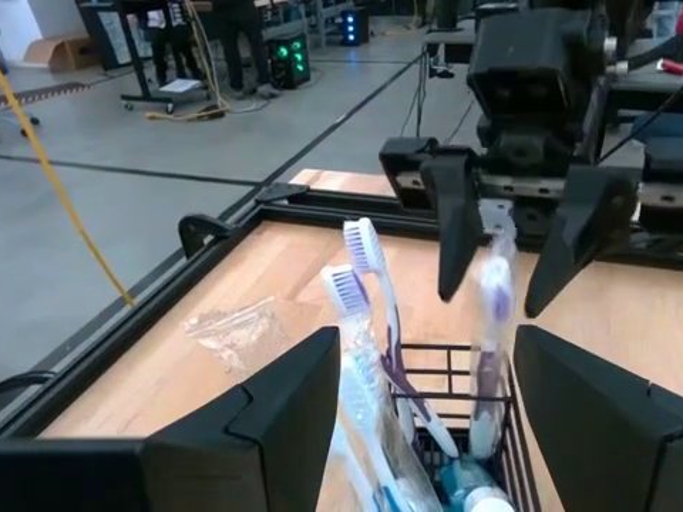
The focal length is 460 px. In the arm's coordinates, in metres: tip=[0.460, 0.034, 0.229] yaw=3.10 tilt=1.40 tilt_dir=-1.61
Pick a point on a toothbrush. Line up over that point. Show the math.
Toothbrush: pixel (360, 236)
Where the gripper would land: below the image
Gap right in the image ~ -0.022 m
Gap up in the image ~ 0.122 m
Image right, in the arm's axes = (cos(yaw), sin(yaw)) = (cos(3.10), sin(3.10)) = (-0.999, 0.042)
Image up, in the arm's axes = (-sin(yaw), cos(yaw)) = (-0.042, -0.999)
Move = gap right * image right + gap up * image up = -0.022 * (-0.999, 0.042) + 0.122 * (-0.042, -0.999) = (0.017, -0.123) m
Goal = tip + move = (0.460, 0.034) + (0.017, -0.123) = (0.477, -0.089) m
Length of the move = sqrt(0.017**2 + (-0.123)**2) = 0.124 m
Already lined up (within 0.02 m)? 0.124 >= 0.02, so no
